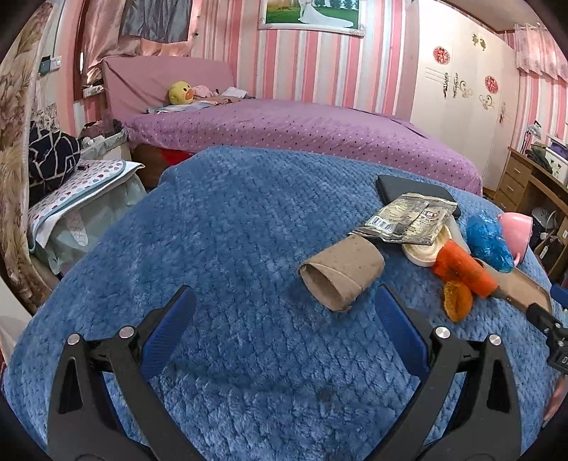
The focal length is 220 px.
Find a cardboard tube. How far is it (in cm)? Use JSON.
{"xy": [342, 276], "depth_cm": 15.2}
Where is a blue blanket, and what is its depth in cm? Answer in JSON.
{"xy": [231, 231], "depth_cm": 22.6}
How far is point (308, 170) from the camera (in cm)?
35.7
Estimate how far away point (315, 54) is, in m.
2.11
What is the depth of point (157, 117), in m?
1.05
